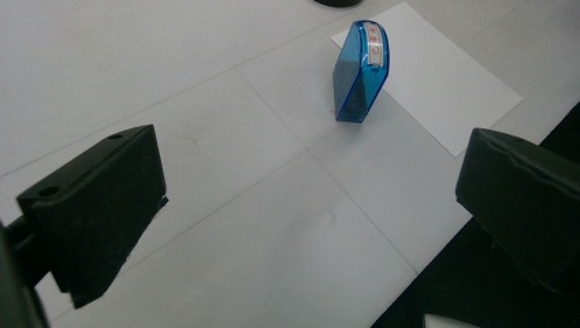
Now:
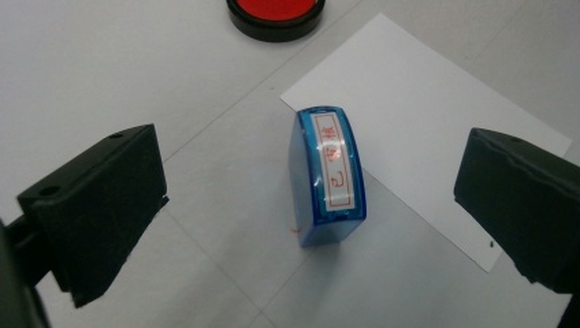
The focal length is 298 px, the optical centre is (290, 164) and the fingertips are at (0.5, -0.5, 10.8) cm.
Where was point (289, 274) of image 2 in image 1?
[327, 133]
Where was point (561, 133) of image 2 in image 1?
[517, 93]
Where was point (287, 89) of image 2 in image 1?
[337, 34]
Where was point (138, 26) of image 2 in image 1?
out of view
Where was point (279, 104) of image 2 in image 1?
[330, 42]
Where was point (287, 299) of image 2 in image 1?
[324, 146]
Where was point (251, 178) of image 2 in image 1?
[307, 78]
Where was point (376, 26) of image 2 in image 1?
[401, 9]
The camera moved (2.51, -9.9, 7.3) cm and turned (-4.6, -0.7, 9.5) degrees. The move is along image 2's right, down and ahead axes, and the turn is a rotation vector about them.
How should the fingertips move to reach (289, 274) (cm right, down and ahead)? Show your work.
Match in image 1: (327, 133)
Lens distortion: small
With the camera's turn undone = (327, 133) rotated by (4.6, 0.7, -9.5) degrees = (323, 103)
Shift in y = 103 − 274 = -171 px
Pixels from centre = 103 − 164 = -61 px
Depth = (focal length × move down − pixels from centre × move ahead) / shift = (298 × (-9.9) − (-61) × 7.3) / (-171) = (-2950.2 − (-445.3)) / (-171) = -2504.9 / (-171) = 14.6 cm
Right of the camera = (x − centre x) × depth / focal length = (289 − 290) × 14.6 / 298 = 0.0 cm
Down from the camera = (y − centre y) × depth / focal length = (274 − 164) × 14.6 / 298 = 5.4 cm
From the fingertips = (right, down, depth) − fingertips = (0.0, 5.4, 14.6) − (0.5, -0.5, 10.8) = (-0.5, 5.9, 3.8) cm
Is that point where the fingertips would close? no
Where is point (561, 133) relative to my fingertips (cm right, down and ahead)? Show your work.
Match in image 1: (517, 93)
Lens distortion: small
With the camera's turn undone = (517, 93) rotated by (4.6, 0.7, -9.5) degrees = (512, 28)
Shift in y = 28 − 133 = -105 px
Pixels from centre = 28 − 164 = -136 px
Depth = (focal length × move down − pixels from centre × move ahead) / shift = (298 × (-9.9) − (-136) × 7.3) / (-105) = (-2950.2 − (-992.8)) / (-105) = -1957.4 / (-105) = 18.6 cm
Right of the camera ≈ 17.1 cm
Down from the camera ≈ -2.0 cm
From the fingertips = (right, down, depth) − fingertips = (17.1, -2.0, 18.6) − (0.5, -0.5, 10.8) = (16.6, -1.5, 7.8) cm
Is that point where the fingertips would close? no
